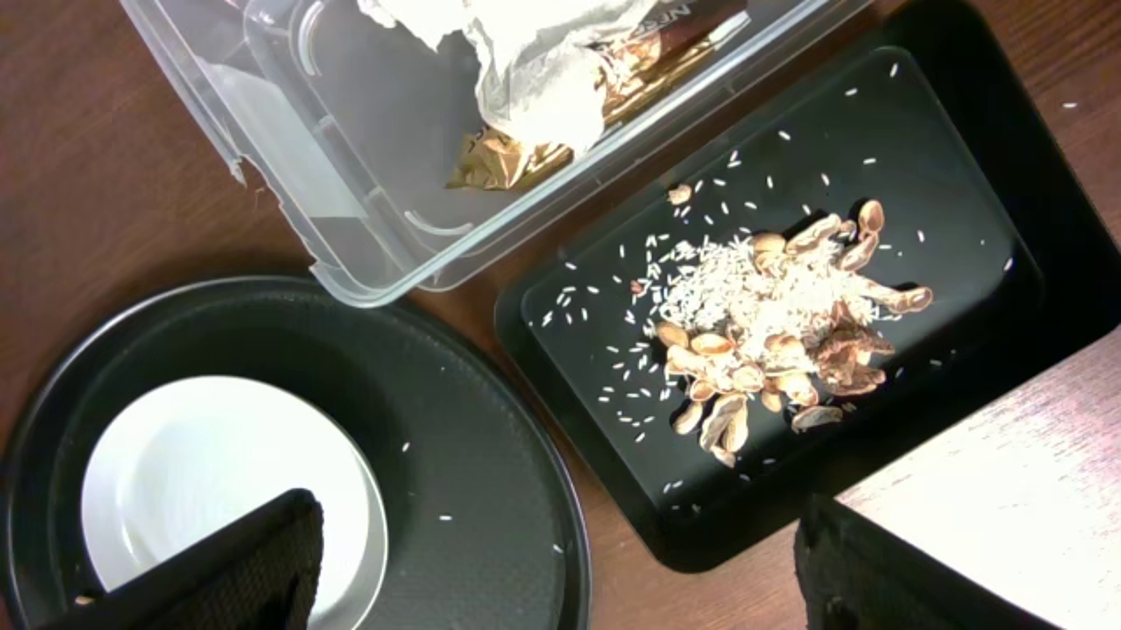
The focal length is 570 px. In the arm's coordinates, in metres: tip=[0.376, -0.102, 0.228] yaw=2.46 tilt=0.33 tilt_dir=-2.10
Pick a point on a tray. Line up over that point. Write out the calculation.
Tray: pixel (967, 175)
Spot straight below the gripper: (578, 333)
Error right in the picture: about 0.208 m
Error up in the picture: about 0.089 m
Picture right, in the arm's axes = (cos(yaw), sin(yaw)) = (cos(2.46), sin(2.46)) = (-0.777, 0.630)
Picture up, in the arm's axes = (-sin(yaw), cos(yaw)) = (-0.630, -0.777)
Move = error right * picture right + error up * picture up = 0.208 * (-0.777, 0.630) + 0.089 * (-0.630, -0.777) = (-0.218, 0.062) m
New position = tip + move = (0.376, -0.102) + (-0.218, 0.062) = (0.158, -0.040) m
Length of the move = sqrt((-0.218)^2 + 0.062^2) = 0.227 m
Lined up already (within 0.02 m)? 0.227 >= 0.02, so no
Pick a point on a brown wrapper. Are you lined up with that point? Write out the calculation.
Brown wrapper: pixel (652, 60)
Spot straight below the gripper: (578, 333)
Error right in the picture: about 0.035 m
Error up in the picture: about 0.141 m
Picture right, in the arm's axes = (cos(yaw), sin(yaw)) = (cos(2.46), sin(2.46)) = (-0.777, 0.630)
Picture up, in the arm's axes = (-sin(yaw), cos(yaw)) = (-0.630, -0.777)
Move = error right * picture right + error up * picture up = 0.035 * (-0.777, 0.630) + 0.141 * (-0.630, -0.777) = (-0.116, -0.088) m
New position = tip + move = (0.376, -0.102) + (-0.116, -0.088) = (0.260, -0.190) m
Length of the move = sqrt((-0.116)^2 + (-0.088)^2) = 0.146 m
Lined up (within 0.02 m)? 0.146 >= 0.02, so no
